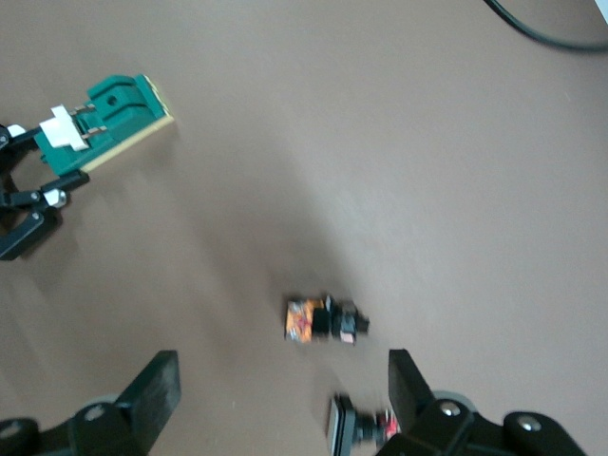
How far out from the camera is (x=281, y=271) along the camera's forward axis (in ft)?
1.192

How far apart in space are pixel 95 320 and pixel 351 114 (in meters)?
0.333

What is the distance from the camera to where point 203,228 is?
366 millimetres

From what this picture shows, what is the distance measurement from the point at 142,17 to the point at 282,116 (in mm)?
172

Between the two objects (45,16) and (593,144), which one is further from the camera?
(45,16)

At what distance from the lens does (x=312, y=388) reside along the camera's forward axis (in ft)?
1.198

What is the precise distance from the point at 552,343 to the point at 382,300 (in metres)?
0.169

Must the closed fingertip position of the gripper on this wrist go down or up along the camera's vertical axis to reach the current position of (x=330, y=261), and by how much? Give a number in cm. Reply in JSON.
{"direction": "up", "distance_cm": 2.8}

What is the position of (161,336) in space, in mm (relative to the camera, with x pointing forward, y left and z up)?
(372, 148, -109)

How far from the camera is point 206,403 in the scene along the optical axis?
0.372 m

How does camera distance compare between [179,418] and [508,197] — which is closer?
[508,197]

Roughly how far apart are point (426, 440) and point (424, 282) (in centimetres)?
28.1

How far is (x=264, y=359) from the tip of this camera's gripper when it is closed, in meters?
0.217

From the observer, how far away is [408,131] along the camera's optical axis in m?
0.352

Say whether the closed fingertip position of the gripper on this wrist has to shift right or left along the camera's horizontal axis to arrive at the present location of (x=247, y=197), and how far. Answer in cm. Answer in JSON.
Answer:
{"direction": "left", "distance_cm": 4.7}

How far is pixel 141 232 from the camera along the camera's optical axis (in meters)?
0.370

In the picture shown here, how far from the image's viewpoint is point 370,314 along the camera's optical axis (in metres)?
0.360

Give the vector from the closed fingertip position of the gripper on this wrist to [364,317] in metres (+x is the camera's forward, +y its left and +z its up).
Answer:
(0.174, -0.064, -0.022)

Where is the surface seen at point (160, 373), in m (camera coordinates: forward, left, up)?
(0.132, 0.053, -0.052)

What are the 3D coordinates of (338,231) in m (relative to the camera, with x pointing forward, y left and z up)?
(0.359, -0.031, -0.002)

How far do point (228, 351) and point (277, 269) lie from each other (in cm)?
9.7

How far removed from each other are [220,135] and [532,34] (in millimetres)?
310

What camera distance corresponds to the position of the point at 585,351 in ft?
1.151

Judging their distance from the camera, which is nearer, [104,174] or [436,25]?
[436,25]

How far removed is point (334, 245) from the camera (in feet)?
1.181
